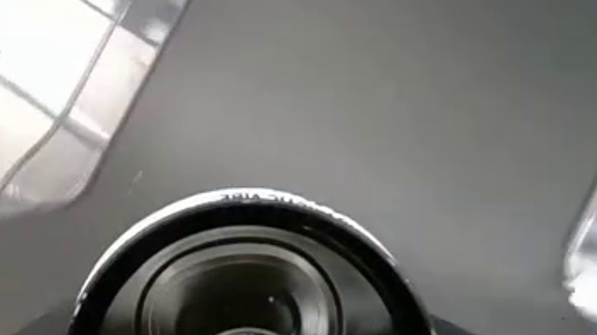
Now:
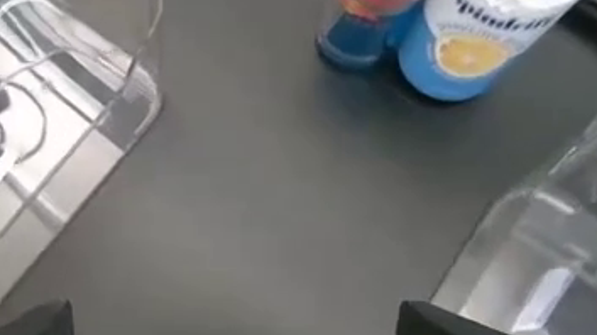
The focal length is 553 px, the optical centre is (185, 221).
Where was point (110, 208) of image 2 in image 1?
[215, 10]
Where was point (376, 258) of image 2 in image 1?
out of view
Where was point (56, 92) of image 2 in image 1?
out of view
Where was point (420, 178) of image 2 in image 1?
out of view
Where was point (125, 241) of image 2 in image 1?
[243, 46]
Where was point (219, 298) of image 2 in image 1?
[376, 92]
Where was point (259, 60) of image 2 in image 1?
out of view
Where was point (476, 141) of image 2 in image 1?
out of view
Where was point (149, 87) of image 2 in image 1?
out of view
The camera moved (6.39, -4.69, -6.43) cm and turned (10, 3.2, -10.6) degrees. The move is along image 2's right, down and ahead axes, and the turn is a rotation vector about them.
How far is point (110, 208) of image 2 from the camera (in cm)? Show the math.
In image 1: (215, 10)
Lens distortion: small
With the camera's turn undone = (215, 10) rotated by (-10, -3.2, 10.6) degrees = (211, 120)
Parallax in x = 211 - 110 = 101 px
Pixels from centre = 211 - 185 = 26 px
Depth = (focal length * move right - pixels from centre * move ahead) / parallax = (553 * 6.39 - 26 * (-6.43)) / 101 = (3533.67 - (-167.18)) / 101 = 3700.85 / 101 = 36.6 cm
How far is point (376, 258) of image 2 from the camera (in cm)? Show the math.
In image 1: out of view, so can't triangulate
Depth by eye: about 34.5 cm
